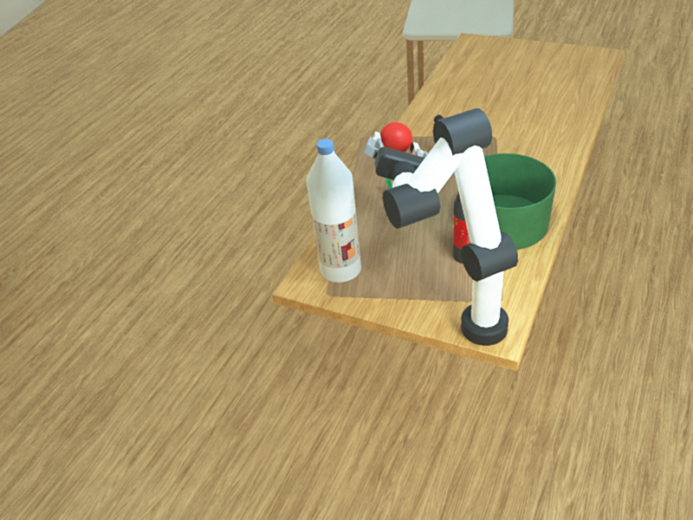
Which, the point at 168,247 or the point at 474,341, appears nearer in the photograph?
the point at 474,341

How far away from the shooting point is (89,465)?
194.0 centimetres

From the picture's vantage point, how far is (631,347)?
2.084 metres

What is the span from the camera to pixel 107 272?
2.552m

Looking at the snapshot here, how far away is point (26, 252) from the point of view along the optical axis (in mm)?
2683

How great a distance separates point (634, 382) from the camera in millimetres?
1988

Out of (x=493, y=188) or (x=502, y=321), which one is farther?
(x=493, y=188)

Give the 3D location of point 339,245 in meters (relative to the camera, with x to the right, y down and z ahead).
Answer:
(-0.015, -0.028, 1.365)

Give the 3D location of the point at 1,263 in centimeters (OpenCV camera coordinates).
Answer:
(-132.9, 1.2, 264.9)

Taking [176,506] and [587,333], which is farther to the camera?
[587,333]

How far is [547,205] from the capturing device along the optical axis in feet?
4.632

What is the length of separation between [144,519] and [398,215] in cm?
119.8

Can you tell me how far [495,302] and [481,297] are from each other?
31mm

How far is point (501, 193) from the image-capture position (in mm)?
1594

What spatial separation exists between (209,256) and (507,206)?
1339 mm

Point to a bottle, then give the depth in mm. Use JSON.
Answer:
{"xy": [333, 215], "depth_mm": 1314}

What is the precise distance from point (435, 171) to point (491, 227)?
0.454ft

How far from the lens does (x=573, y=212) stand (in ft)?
8.444
